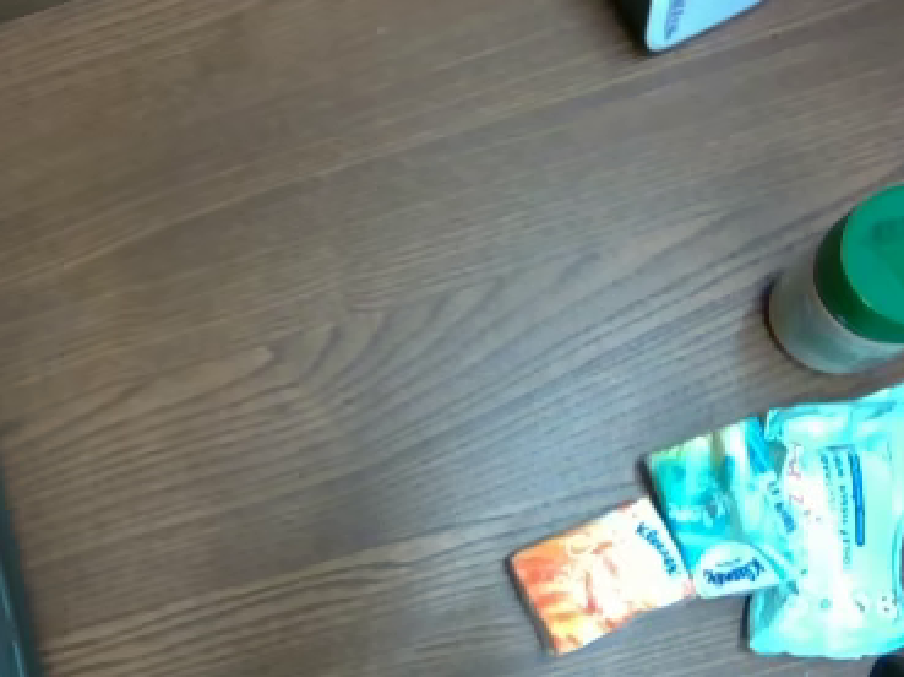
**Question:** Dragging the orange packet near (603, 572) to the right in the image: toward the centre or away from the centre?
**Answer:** away from the centre

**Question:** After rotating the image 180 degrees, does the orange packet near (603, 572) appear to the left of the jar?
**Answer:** no

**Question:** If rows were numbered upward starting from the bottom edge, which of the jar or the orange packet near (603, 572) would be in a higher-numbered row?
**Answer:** the jar

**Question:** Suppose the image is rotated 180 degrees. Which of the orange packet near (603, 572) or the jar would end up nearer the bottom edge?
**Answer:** the jar

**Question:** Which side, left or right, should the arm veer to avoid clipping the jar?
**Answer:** left

